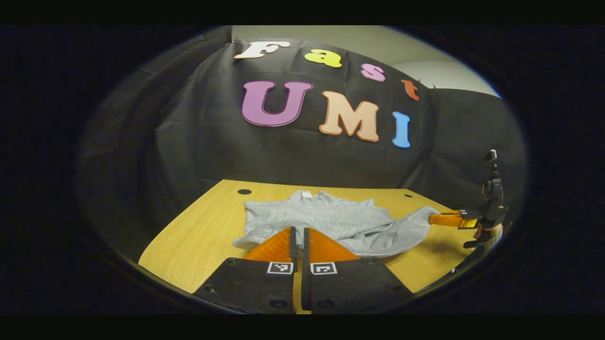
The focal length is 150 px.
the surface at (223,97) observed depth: 0.535 m.
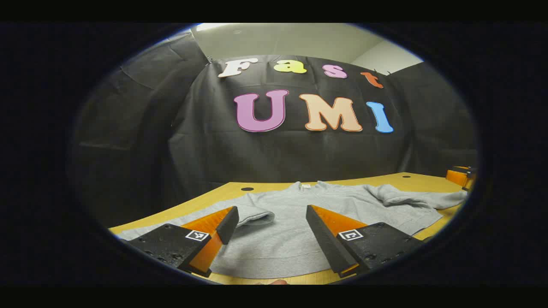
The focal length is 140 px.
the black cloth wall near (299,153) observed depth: 0.691 m.
